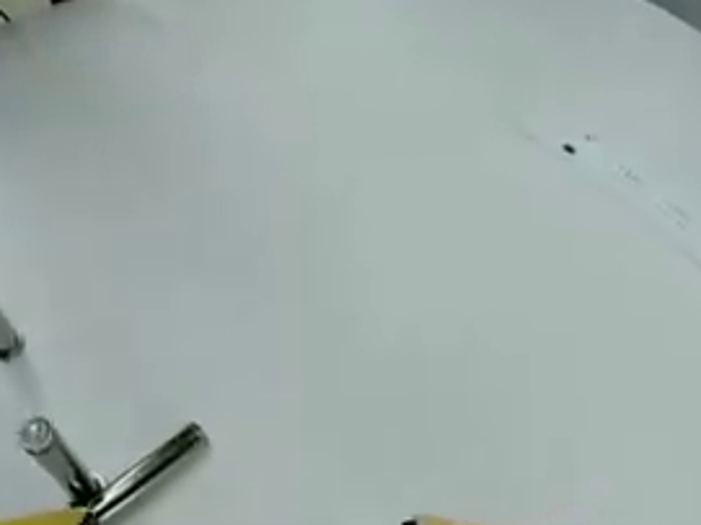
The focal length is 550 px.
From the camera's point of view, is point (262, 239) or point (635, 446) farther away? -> point (262, 239)
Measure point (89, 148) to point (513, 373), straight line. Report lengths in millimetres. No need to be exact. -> 281 millimeters
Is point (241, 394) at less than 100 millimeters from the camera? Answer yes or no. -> no
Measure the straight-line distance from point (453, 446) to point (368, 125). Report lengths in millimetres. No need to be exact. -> 222 millimeters
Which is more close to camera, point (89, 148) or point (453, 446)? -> point (453, 446)
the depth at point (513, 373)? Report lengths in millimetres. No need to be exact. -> 243 millimeters
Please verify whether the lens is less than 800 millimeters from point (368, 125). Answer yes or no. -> yes
